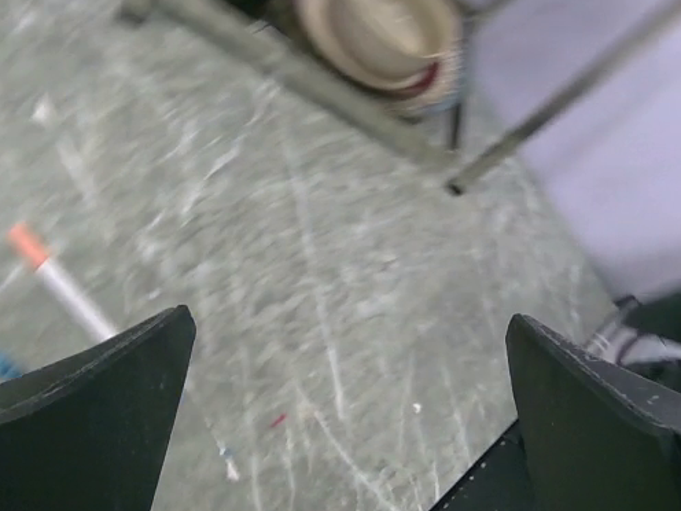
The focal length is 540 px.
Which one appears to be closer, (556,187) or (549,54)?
(549,54)

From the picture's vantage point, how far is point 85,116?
0.432 metres

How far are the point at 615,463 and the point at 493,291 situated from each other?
54.8cm

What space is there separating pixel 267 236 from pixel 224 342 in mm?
106

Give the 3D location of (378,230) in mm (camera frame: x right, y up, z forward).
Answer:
(39, 26, 552)

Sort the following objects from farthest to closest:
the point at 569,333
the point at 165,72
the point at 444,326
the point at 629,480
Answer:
the point at 569,333 > the point at 444,326 > the point at 165,72 > the point at 629,480

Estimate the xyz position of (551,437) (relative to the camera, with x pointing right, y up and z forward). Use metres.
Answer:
(0.044, -0.038, 0.109)

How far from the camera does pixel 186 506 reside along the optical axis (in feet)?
1.137

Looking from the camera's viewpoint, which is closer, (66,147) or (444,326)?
(66,147)

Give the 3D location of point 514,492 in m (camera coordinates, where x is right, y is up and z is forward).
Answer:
(0.163, -0.222, 0.491)

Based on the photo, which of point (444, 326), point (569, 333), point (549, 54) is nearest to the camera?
point (444, 326)

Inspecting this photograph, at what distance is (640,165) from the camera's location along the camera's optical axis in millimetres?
722

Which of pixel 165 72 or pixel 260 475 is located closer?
pixel 260 475

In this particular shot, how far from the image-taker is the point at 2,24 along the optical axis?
42.9cm

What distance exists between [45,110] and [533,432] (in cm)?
42.4

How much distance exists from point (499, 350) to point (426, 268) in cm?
12.1

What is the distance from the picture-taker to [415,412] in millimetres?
476

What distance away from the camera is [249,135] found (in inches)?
20.27

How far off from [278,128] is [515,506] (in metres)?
0.425

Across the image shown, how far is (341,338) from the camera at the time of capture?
468 millimetres

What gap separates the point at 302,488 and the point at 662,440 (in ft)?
1.192

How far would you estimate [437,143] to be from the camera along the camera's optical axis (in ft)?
2.165

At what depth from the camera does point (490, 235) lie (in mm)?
655
